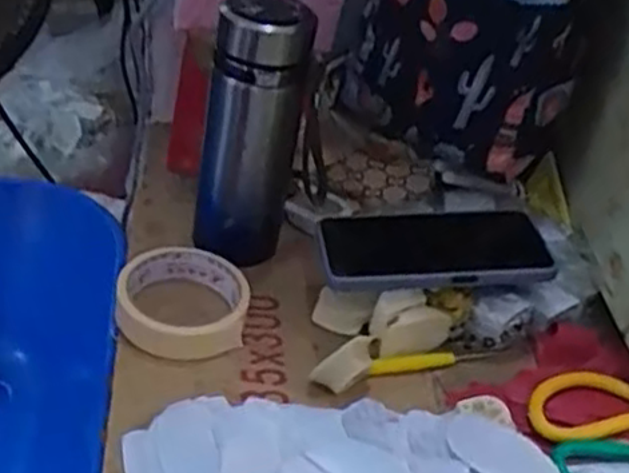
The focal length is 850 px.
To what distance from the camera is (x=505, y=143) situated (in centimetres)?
62.8

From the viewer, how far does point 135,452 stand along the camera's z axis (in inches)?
19.87

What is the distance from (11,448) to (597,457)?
53.6cm

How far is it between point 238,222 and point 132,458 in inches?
8.43

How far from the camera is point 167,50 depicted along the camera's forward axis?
0.759 meters

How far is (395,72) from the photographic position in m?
0.616

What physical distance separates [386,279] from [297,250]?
13.9 cm

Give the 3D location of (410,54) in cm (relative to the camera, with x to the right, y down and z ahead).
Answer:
(6.7, -12.7, 59.6)

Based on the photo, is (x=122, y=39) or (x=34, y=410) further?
(x=122, y=39)

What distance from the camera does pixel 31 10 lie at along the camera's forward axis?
0.657m

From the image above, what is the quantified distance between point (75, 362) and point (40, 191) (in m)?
0.173

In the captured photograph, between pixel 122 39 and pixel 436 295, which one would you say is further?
pixel 122 39

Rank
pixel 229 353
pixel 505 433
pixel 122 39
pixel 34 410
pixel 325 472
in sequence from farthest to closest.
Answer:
1. pixel 122 39
2. pixel 34 410
3. pixel 229 353
4. pixel 505 433
5. pixel 325 472

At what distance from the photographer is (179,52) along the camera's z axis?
2.438 feet

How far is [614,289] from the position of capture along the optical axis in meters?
0.617

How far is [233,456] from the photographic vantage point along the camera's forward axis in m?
0.475

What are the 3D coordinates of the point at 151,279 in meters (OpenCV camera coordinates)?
(-0.122, 0.032, 0.633)

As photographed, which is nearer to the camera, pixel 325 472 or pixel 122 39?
pixel 325 472

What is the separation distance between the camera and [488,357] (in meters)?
0.616

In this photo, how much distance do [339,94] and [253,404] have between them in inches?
10.80

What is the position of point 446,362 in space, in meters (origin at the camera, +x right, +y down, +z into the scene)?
(0.095, 0.091, 0.611)

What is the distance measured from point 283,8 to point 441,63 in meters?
0.114

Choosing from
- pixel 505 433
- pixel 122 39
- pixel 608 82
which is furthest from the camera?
pixel 122 39
